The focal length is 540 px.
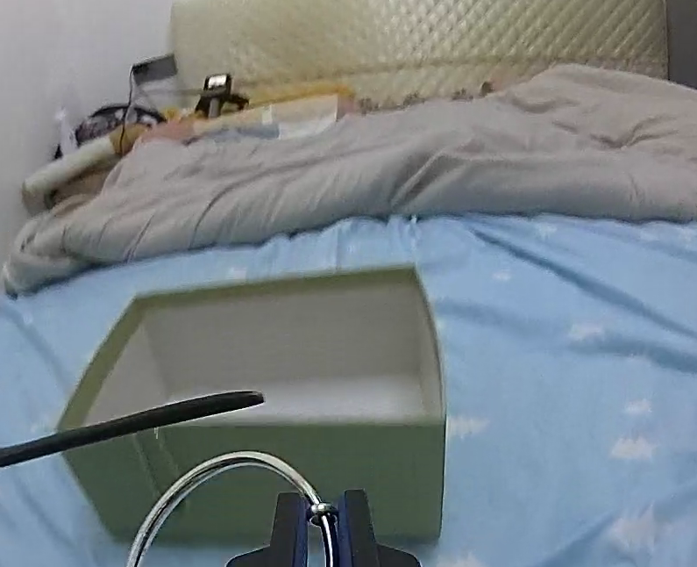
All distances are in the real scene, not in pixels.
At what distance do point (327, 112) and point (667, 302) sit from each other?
112.8cm

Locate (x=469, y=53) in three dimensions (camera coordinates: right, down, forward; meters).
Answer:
(0.405, -0.777, 1.659)

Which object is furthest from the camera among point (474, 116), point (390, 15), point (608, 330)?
point (390, 15)

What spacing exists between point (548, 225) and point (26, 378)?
0.70m

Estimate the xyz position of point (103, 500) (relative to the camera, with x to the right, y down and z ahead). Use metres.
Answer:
(-0.162, 0.140, 0.309)

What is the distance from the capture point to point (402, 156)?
794 mm

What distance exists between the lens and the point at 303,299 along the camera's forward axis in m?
0.43

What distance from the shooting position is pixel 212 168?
111.5 centimetres

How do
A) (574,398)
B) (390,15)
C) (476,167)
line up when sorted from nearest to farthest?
(574,398)
(476,167)
(390,15)

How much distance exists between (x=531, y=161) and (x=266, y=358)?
1.698 ft

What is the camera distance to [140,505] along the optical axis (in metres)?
0.31

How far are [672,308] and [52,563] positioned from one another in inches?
24.69

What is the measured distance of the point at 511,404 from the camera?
422mm

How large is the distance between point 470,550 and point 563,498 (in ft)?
0.26

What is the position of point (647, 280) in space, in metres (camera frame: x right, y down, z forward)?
(0.352, -0.015, 0.568)

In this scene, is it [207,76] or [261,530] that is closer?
[261,530]

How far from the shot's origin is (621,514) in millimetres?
301

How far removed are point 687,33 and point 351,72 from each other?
4.180 feet

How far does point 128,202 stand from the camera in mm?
859

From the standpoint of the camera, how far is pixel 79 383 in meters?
0.33

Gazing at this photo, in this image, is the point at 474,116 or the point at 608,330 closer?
the point at 608,330

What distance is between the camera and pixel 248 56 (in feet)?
5.55

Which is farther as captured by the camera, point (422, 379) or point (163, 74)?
point (163, 74)
